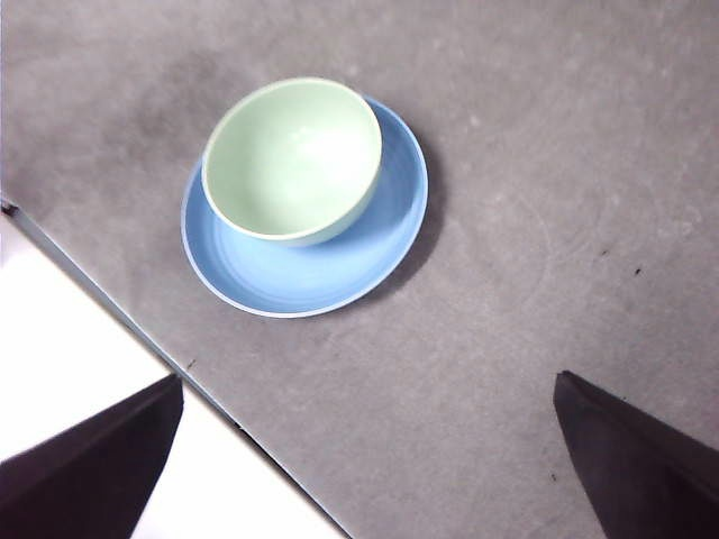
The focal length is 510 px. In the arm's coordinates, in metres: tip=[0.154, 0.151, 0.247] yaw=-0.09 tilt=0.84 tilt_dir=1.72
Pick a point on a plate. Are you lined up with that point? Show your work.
Plate: pixel (371, 253)
Where the gripper would land if lowered straight down: (457, 462)
Offset right in the picture: about -0.055 m
Offset up in the picture: about 0.149 m
Picture right, in the arm's axes = (cos(yaw), sin(yaw)) = (cos(-0.09), sin(-0.09)) = (0.996, -0.090)
Picture up, in the arm's axes = (-sin(yaw), cos(yaw)) = (0.090, 0.996)
Move = offset right * picture right + offset up * picture up = -0.055 * (0.996, -0.090) + 0.149 * (0.090, 0.996) = (-0.041, 0.153) m
Target = tip + move = (0.154, 0.151) + (-0.041, 0.153) = (0.113, 0.304) m
Length of the move = sqrt((-0.041)^2 + 0.153^2) = 0.158 m
Lined up (within 0.02 m)? 0.158 >= 0.02, so no
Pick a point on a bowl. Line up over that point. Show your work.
Bowl: pixel (293, 157)
Where the gripper would land if lowered straight down: (457, 462)
Offset right in the picture: about -0.120 m
Offset up in the picture: about 0.239 m
Picture right, in the arm's axes = (cos(yaw), sin(yaw)) = (cos(-0.09), sin(-0.09)) = (0.996, -0.090)
Picture up, in the arm's axes = (-sin(yaw), cos(yaw)) = (0.090, 0.996)
Move = offset right * picture right + offset up * picture up = -0.120 * (0.996, -0.090) + 0.239 * (0.090, 0.996) = (-0.098, 0.249) m
Target = tip + move = (0.154, 0.151) + (-0.098, 0.249) = (0.056, 0.400) m
Length of the move = sqrt((-0.098)^2 + 0.249^2) = 0.268 m
Already lined up (within 0.02 m)? 0.268 >= 0.02, so no
